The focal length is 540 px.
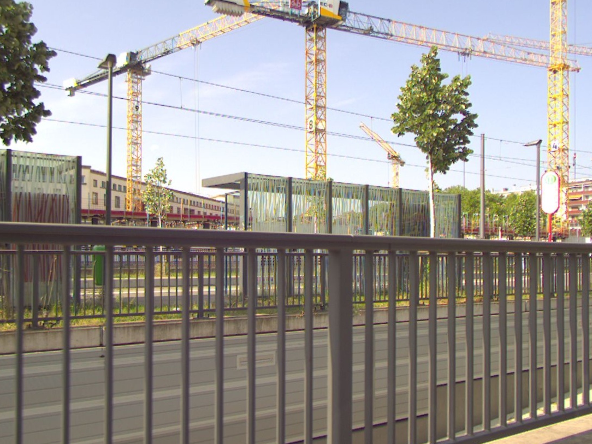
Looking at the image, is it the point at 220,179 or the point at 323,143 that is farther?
the point at 323,143

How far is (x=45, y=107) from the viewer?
27.0 ft

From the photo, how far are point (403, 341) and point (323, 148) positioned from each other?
52.3 meters

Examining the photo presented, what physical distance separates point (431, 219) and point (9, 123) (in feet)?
32.0

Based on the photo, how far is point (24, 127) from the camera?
8.09 m

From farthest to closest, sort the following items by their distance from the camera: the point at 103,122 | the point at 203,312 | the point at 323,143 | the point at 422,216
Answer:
the point at 323,143 → the point at 422,216 → the point at 103,122 → the point at 203,312

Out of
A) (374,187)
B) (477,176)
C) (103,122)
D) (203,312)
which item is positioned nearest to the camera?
(203,312)

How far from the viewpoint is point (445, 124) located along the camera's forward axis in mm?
13395

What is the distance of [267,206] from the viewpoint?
12.0 metres

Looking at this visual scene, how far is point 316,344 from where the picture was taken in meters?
9.23

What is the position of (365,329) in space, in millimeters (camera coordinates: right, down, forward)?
(1230, 1871, 9958)

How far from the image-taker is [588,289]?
127 inches

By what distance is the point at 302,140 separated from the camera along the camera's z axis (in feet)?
204

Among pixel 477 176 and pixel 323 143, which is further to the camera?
pixel 323 143

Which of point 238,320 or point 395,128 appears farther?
point 395,128

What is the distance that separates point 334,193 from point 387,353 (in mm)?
4251

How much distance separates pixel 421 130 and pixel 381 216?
2376 mm

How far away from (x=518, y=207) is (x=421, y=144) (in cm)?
3369

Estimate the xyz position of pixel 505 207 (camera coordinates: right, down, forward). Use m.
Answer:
(16.29, -1.03, 45.22)

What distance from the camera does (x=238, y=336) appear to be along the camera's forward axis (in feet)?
27.2

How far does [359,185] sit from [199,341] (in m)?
7.10

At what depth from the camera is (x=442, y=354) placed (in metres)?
11.4

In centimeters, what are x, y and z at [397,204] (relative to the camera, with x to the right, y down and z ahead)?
(257, -42, 1449)
